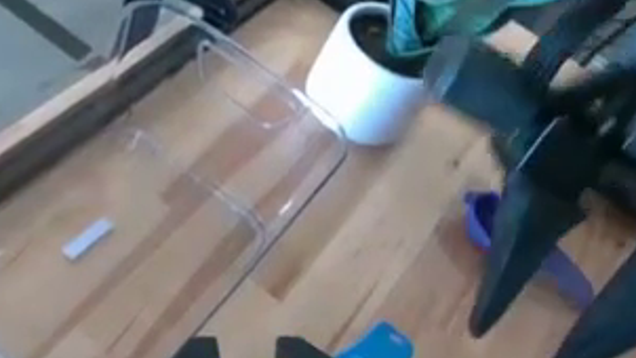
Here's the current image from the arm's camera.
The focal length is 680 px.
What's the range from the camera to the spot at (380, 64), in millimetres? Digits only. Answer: 571
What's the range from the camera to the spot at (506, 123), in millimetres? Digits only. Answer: 245
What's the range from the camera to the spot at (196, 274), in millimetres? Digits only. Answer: 455
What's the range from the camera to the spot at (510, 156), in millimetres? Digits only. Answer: 254
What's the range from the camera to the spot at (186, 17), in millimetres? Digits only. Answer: 591
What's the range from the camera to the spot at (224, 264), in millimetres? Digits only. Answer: 471
